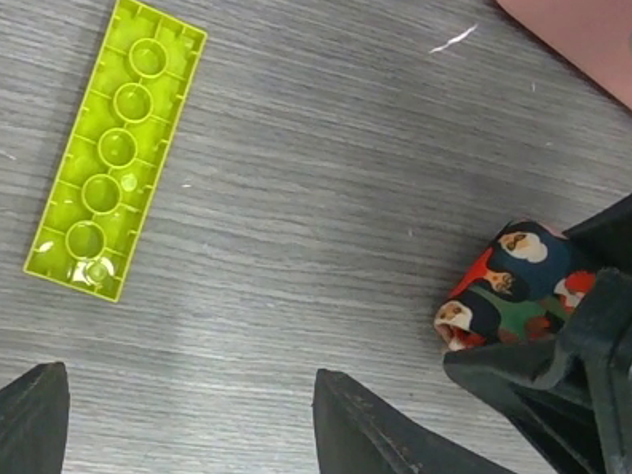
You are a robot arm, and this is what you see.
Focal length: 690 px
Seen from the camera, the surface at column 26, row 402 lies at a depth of eleven centimetres.
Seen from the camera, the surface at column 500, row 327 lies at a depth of twenty-six centimetres.
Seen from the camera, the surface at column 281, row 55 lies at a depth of twenty-six centimetres.
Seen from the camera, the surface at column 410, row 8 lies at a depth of twenty-nine centimetres.
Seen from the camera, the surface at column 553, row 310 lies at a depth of twenty-six centimetres.
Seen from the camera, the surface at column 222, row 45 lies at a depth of twenty-five centimetres.
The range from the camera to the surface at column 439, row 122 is twenty-nine centimetres.
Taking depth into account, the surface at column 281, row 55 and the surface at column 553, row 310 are thirteen centimetres apart.
